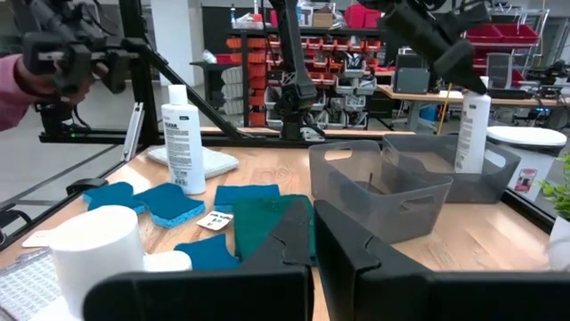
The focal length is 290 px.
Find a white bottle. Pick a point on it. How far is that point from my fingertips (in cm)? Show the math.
Where the fingertips would meet: at (314, 211), depth: about 10.9 cm
White bottle: at (471, 134), depth: about 47.7 cm
Ahead = object depth - fingertip depth = 47.7 - 10.9 = 36.8 cm
Right of the fingertips: about 29.9 cm
Down from the fingertips: about -6.5 cm
Straight-line distance = sqrt(ahead^2 + right^2 + down^2) = sqrt(36.8^2 + 29.9^2 + (-6.5)^2) = 47.9 cm
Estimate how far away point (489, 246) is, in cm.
37.3
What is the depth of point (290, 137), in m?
0.729
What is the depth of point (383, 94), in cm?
230.4
